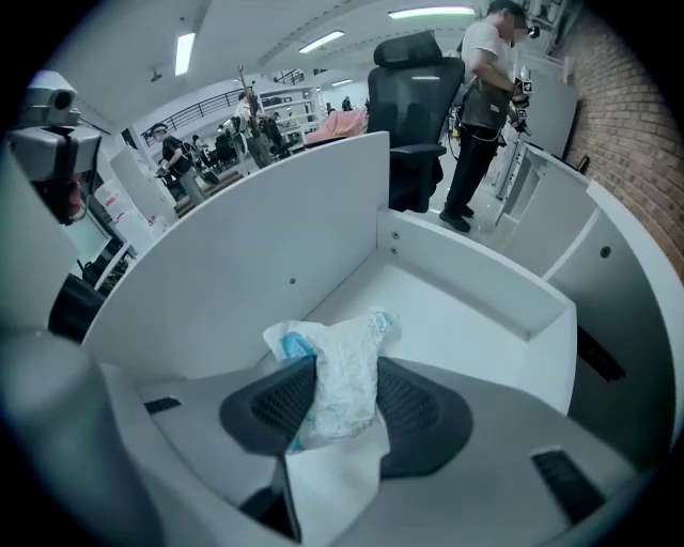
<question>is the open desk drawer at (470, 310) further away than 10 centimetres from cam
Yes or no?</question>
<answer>Yes.</answer>
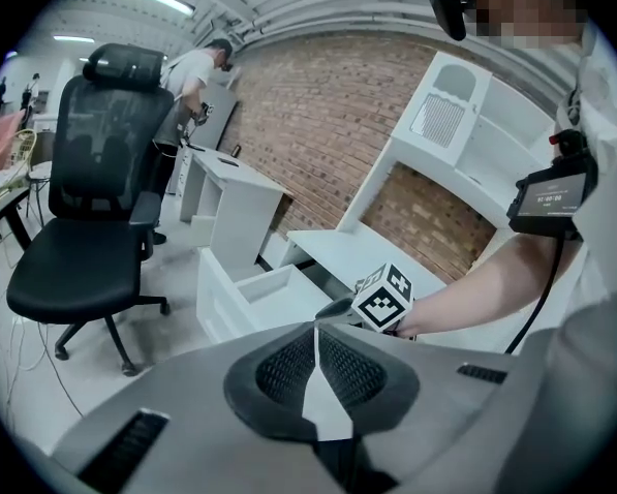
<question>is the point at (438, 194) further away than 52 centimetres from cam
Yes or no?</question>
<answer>Yes.</answer>
